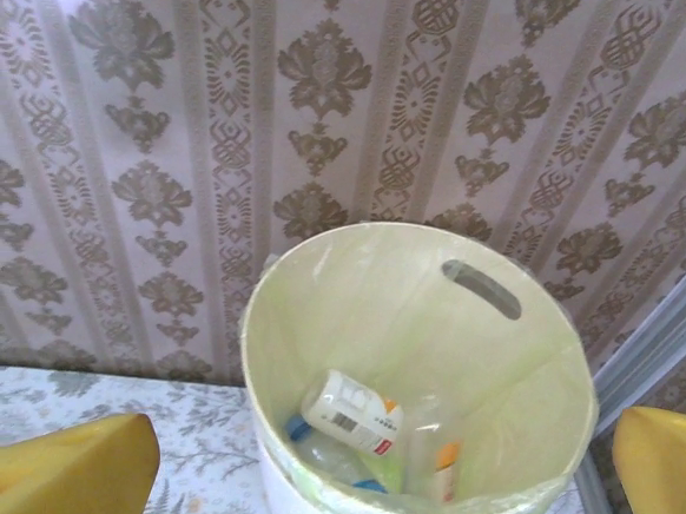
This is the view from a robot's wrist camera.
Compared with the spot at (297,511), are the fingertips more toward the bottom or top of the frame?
The fingertips are closer to the top edge than the spot at (297,511).
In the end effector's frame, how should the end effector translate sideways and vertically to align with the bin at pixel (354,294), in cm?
You'd move 2.5cm to the left and 15.2cm down.
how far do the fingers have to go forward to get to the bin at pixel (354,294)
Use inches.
Looks like 12.9in.
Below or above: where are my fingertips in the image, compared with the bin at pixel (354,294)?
The fingertips appear below the bin at pixel (354,294) in the image.
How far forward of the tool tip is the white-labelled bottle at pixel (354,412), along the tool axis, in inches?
Around 12.1in to go.
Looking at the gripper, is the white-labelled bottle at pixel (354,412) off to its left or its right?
Going by the photo, left.
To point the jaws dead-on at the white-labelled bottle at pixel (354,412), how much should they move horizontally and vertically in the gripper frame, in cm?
You'd move 2.7cm to the left and 28.7cm down.
